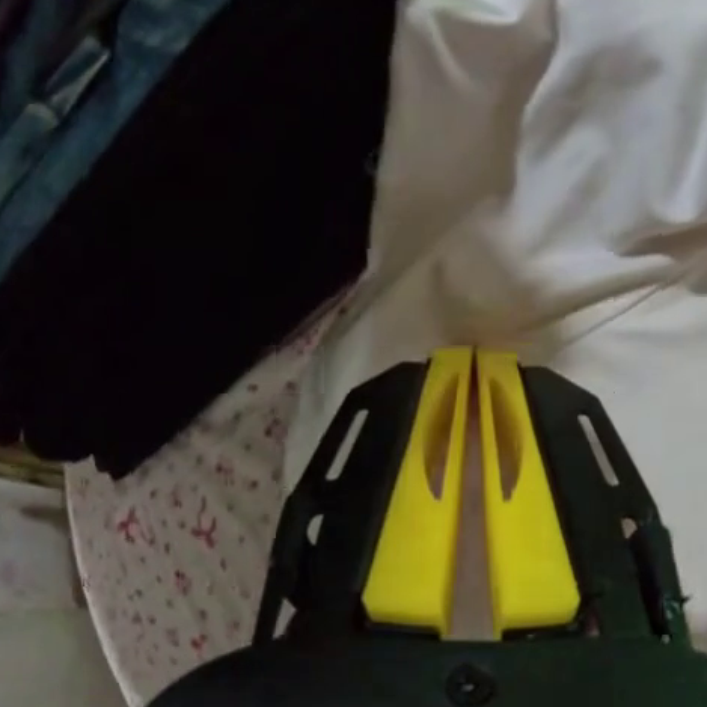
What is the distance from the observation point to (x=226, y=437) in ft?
0.848

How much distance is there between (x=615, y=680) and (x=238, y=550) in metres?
0.233

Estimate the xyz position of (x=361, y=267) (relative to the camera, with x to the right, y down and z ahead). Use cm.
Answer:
(0.3, -4.4, 22.0)

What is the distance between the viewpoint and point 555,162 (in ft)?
0.507

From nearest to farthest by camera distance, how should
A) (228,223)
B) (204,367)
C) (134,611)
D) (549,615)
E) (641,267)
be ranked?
(549,615), (641,267), (228,223), (204,367), (134,611)

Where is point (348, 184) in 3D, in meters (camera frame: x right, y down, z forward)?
(-0.004, -0.075, 0.185)

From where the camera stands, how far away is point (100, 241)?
0.167 m

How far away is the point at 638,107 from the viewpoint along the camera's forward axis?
112 mm

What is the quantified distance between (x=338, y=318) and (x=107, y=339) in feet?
0.401

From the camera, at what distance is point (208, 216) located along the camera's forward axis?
6.90 inches

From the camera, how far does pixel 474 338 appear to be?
0.179m

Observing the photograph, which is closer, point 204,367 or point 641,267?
point 641,267

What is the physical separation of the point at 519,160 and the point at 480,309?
70 millimetres

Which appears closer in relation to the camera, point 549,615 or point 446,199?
point 549,615

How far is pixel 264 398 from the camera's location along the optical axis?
245 mm

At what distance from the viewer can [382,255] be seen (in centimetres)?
21.1

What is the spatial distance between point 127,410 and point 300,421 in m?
0.119

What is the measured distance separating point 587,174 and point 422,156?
69mm

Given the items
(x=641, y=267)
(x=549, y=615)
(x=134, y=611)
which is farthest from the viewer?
(x=134, y=611)

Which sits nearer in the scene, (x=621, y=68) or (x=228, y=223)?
(x=621, y=68)

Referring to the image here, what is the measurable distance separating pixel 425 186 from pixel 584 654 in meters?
0.178

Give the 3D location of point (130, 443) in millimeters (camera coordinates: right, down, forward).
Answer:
(-159, 60, 281)

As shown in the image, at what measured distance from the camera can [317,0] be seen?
0.400ft
